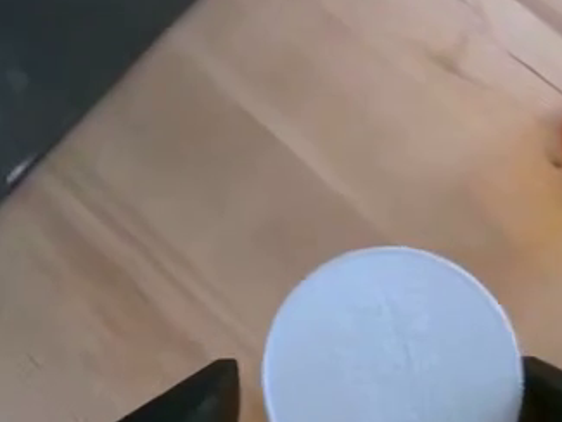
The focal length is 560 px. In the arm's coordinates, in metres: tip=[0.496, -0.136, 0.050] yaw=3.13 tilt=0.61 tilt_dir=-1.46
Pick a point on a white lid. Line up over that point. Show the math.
White lid: at (393, 360)
Where the gripper would land: (385, 378)
Offset right in the picture ≈ 0.002 m
Offset up in the picture ≈ 0.002 m
Picture right, in the arm's axes = (cos(yaw), sin(yaw)) = (cos(3.13), sin(3.13)) = (-1.000, 0.012)
Picture up, in the arm's axes = (-sin(yaw), cos(yaw)) = (-0.012, -1.000)
Move = offset right * picture right + offset up * picture up = 0.002 * (-1.000, 0.012) + 0.002 * (-0.012, -1.000) = (-0.002, -0.002) m
Target = tip + move = (0.496, -0.136) + (-0.002, -0.002) = (0.494, -0.138) m
Distance to move = sqrt((-0.002)^2 + (-0.002)^2) = 0.003 m
Lined up to begin with (within 0.02 m)? 0.003 < 0.02, so yes
